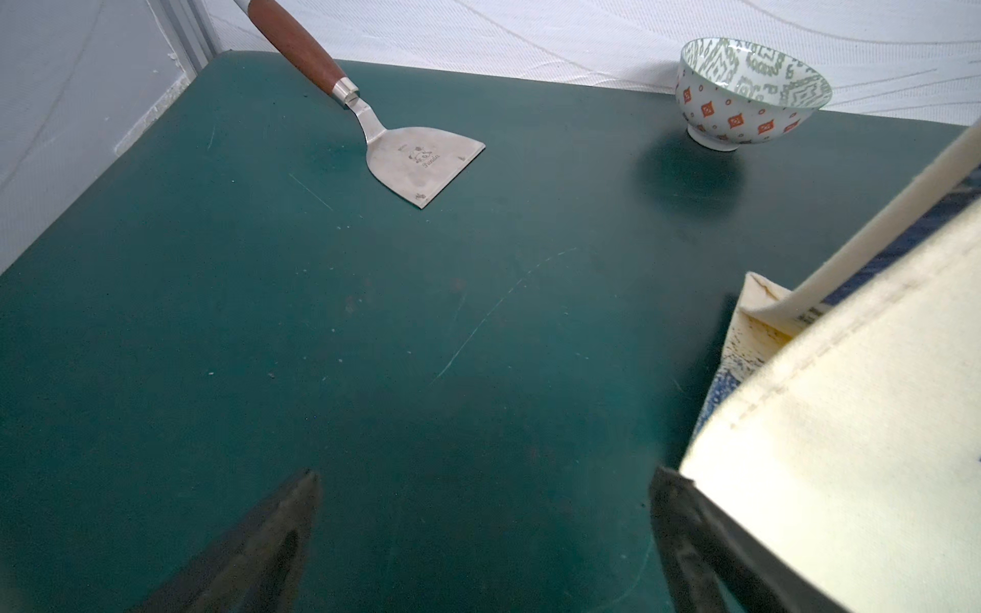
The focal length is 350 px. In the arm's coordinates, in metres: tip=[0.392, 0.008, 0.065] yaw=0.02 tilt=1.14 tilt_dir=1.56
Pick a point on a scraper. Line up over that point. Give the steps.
Scraper: pixel (417, 158)
Spot straight below the gripper: (477, 526)
Offset right in the image: about -0.051 m
Offset up in the image: about 0.233 m
Image right, in the arm's axes = (cos(yaw), sin(yaw)) = (cos(0.02), sin(0.02)) = (1.000, 0.020)
Image up, in the arm's axes = (-sin(yaw), cos(yaw)) = (-0.020, 1.000)
Move = offset right * image right + offset up * image up = -0.051 * (1.000, 0.020) + 0.233 * (-0.020, 1.000) = (-0.056, 0.232) m
Target = tip + move = (0.392, 0.008) + (-0.056, 0.232) = (0.336, 0.240) m
Length of the move = sqrt((-0.056)^2 + 0.232^2) = 0.239 m
Lined up before moving (within 0.02 m)? 0.239 >= 0.02, so no
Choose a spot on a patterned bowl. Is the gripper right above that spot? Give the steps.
Patterned bowl: pixel (733, 98)
Spot straight below the gripper: (477, 526)
Offset right in the image: about 0.189 m
Offset up in the image: about 0.254 m
Image right, in the arm's axes = (cos(yaw), sin(yaw)) = (cos(0.02), sin(0.02)) = (1.000, 0.020)
Image up, in the arm's axes = (-sin(yaw), cos(yaw)) = (-0.020, 1.000)
Move = offset right * image right + offset up * image up = 0.189 * (1.000, 0.020) + 0.254 * (-0.020, 1.000) = (0.184, 0.258) m
Target = tip + move = (0.392, 0.008) + (0.184, 0.258) = (0.576, 0.266) m
Length of the move = sqrt(0.184^2 + 0.258^2) = 0.317 m
Lined up (within 0.02 m)? 0.317 >= 0.02, so no
